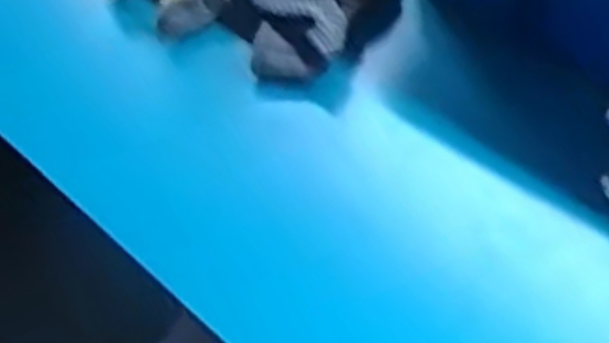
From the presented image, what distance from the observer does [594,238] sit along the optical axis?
0.465m

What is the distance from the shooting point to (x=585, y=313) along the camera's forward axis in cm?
45.7

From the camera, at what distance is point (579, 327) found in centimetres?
45.6

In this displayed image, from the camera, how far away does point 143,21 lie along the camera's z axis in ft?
1.772

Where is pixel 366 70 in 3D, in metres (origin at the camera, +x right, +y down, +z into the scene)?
(0.032, -0.052, 0.535)

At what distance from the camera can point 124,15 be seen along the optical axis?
56.4 cm

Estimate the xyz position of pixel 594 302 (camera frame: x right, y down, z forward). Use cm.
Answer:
(12.8, 5.8, 45.7)

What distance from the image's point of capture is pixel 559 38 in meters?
0.464

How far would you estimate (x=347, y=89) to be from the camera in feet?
1.728

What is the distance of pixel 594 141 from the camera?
1.610 feet

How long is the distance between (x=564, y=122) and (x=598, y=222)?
5.6 centimetres

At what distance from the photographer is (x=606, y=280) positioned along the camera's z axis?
45.7cm

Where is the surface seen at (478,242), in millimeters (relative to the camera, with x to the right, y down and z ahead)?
(81, 33, 484)
